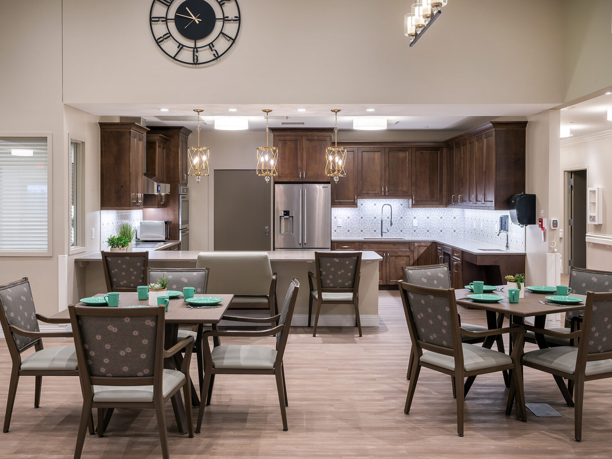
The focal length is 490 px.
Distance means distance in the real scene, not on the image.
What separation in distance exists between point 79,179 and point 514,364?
188 inches

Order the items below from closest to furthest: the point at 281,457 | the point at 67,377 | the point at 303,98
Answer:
1. the point at 281,457
2. the point at 67,377
3. the point at 303,98

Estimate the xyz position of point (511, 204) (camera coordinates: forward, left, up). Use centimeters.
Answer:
(585, -245, 30)

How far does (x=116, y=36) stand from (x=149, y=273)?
263cm

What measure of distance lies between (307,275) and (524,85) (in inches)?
122

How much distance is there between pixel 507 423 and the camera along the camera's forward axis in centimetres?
312

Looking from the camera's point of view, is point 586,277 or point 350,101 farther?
point 350,101

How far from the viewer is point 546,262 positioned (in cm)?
546

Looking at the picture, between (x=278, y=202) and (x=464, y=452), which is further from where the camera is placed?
(x=278, y=202)

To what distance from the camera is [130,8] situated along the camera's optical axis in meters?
4.94

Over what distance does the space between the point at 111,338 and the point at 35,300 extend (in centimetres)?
337

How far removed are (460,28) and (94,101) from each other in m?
3.84

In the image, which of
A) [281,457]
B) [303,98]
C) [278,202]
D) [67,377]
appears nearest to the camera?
[281,457]

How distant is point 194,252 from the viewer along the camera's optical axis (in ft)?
19.3

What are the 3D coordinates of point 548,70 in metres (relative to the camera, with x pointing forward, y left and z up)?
(5.09, -2.51, 1.65)

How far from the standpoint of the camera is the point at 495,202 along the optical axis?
6033mm

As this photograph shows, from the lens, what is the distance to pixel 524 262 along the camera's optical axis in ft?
19.7

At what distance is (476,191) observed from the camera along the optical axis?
682 cm

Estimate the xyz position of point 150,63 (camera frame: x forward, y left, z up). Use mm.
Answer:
(4977, 1598, 1704)

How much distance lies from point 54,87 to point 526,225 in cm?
544

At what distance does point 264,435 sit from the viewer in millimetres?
2928

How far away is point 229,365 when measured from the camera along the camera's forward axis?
9.71 feet

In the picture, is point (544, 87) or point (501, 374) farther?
point (544, 87)
